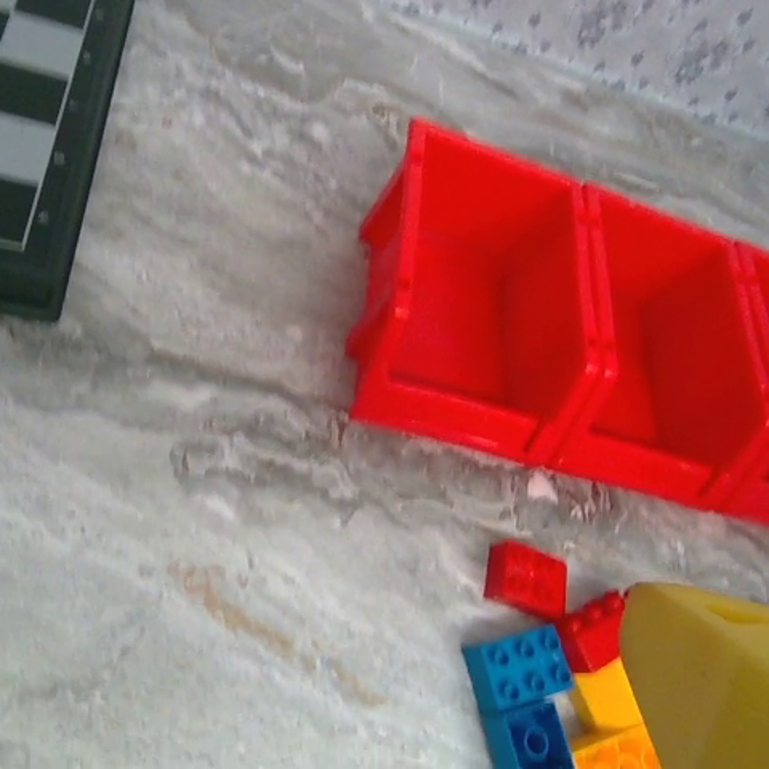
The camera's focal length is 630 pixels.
Relative to the end effector, the small red brick at (526, 577) falls on the right.
To line up on the blue brick at (515, 665), the camera view shows the gripper should go down.
In the pointing direction, the distance still to close between the jaws and the small red brick at (526, 577) is 19.4 centimetres.
The range from the camera to the blue brick at (515, 665) is 31.7 centimetres.
The blue brick at (515, 665) lies to the gripper's right.
